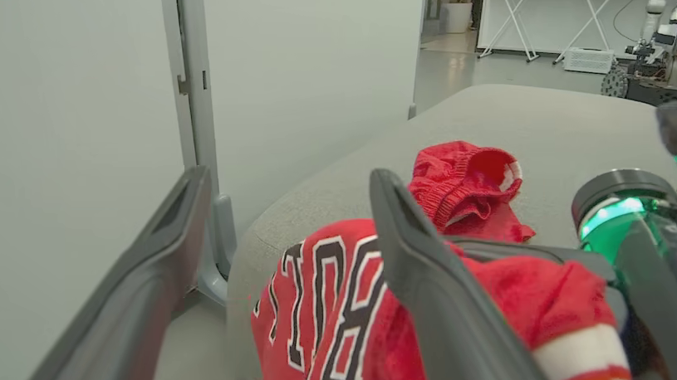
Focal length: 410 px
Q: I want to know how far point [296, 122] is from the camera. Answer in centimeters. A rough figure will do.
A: 99
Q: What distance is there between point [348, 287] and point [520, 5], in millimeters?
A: 4290
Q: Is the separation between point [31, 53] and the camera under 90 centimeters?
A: yes
